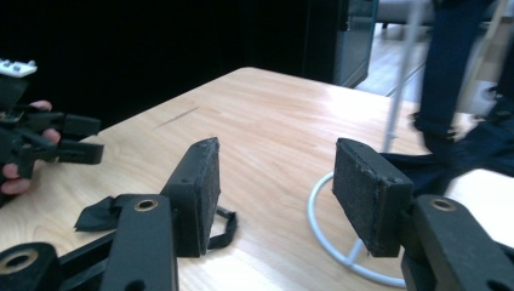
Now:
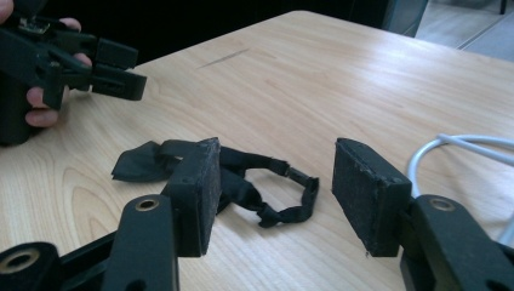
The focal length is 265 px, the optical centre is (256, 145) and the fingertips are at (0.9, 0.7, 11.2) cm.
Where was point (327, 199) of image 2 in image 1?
[246, 227]
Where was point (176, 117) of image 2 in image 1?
[133, 173]
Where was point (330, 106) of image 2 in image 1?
[259, 151]
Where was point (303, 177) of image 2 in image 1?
[223, 212]
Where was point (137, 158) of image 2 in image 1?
[96, 211]
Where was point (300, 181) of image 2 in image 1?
[223, 214]
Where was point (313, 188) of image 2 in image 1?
[231, 220]
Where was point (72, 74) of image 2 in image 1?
[41, 151]
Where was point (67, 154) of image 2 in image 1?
[37, 215]
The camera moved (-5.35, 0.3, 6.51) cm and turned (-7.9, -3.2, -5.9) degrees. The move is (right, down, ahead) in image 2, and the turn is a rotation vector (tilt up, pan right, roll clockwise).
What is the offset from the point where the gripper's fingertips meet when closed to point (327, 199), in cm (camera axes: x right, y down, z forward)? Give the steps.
Same point in image 1: (246, 227)
Lens distortion: small
Without the rotation = (246, 227) rotated by (7.9, 3.2, 5.9) degrees = (255, 188)
Disparity in x = 255 - 327 = -72 px
Pixels from centre = 255 - 256 = -1 px
Depth = (focal length · move right - pixels from centre · move ahead) / disparity = (265 · (-5.35) - (-1) · 6.51) / (-72) = (-1417.75 - (-6.51)) / (-72) = -1411.24 / (-72) = 19.6 cm
Right of the camera = (x - centre x) · depth / focal length = (327 - 256) · 19.6 / 265 = 5.3 cm
Down from the camera = (y - centre y) · depth / focal length = (199 - 145) · 19.6 / 265 = 4.0 cm
Offset = (right, down, depth) - fingertips = (5.3, 4.0, 19.6) - (0.9, 0.7, 11.2) = (4.4, 3.3, 8.4) cm
Between the fingers? no
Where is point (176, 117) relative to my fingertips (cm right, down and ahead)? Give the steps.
Same point in image 1: (133, 173)
Lens distortion: small
Without the rotation = (133, 173) rotated by (7.9, 3.2, 5.9) degrees = (150, 124)
Disparity in x = 150 - 176 = -26 px
Pixels from centre = 150 - 256 = -106 px
Depth = (focal length · move right - pixels from centre · move ahead) / disparity = (265 · (-5.35) - (-106) · 6.51) / (-26) = (-1417.75 - (-690.06)) / (-26) = -727.69 / (-26) = 28.0 cm
Right of the camera = (x - centre x) · depth / focal length = (176 - 256) · 28.0 / 265 = -8.5 cm
Down from the camera = (y - centre y) · depth / focal length = (117 - 145) · 28.0 / 265 = -3.0 cm
Offset = (right, down, depth) - fingertips = (-8.5, -3.0, 28.0) - (0.9, 0.7, 11.2) = (-9.4, -3.7, 16.8) cm
Between the fingers? no
